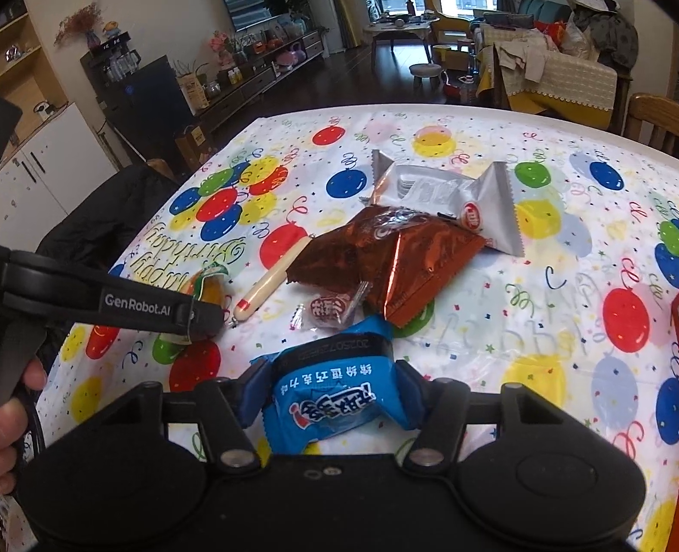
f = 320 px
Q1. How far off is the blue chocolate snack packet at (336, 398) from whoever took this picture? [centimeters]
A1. roughly 12.1 cm

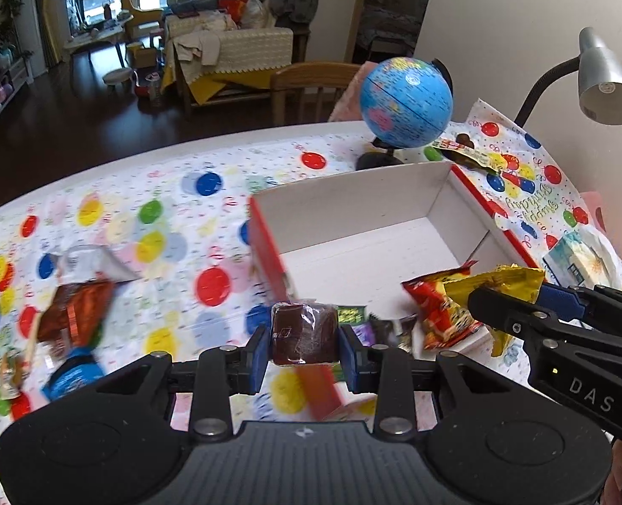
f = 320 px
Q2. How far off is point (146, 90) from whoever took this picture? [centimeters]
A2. roughly 194.6 cm

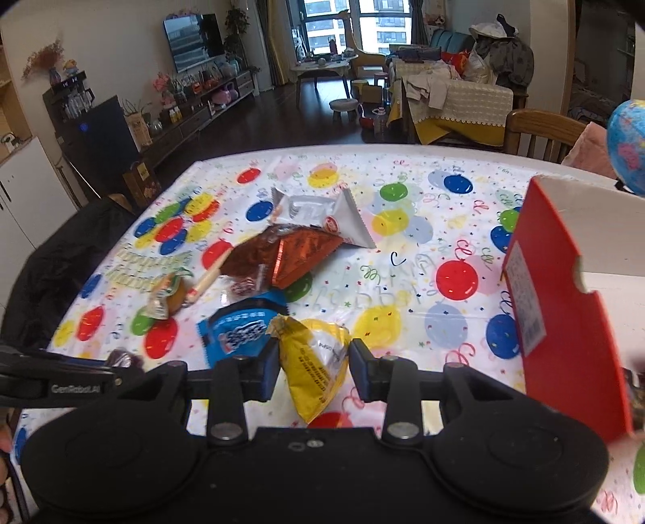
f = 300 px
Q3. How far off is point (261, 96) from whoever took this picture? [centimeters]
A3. roughly 369.6 cm

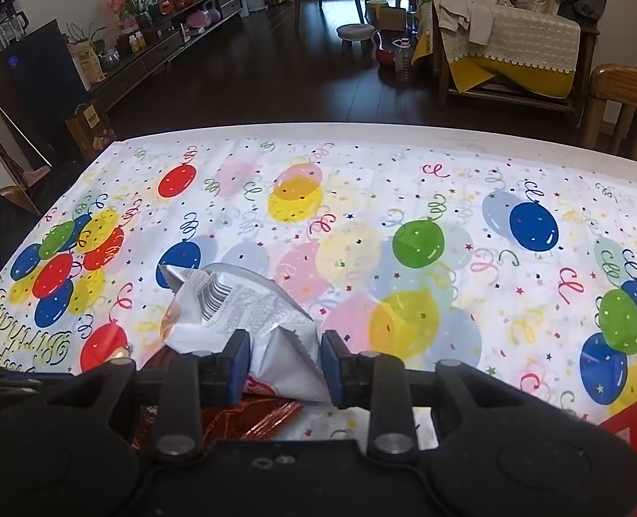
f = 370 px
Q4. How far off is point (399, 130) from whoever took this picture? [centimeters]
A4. roughly 35.0 cm

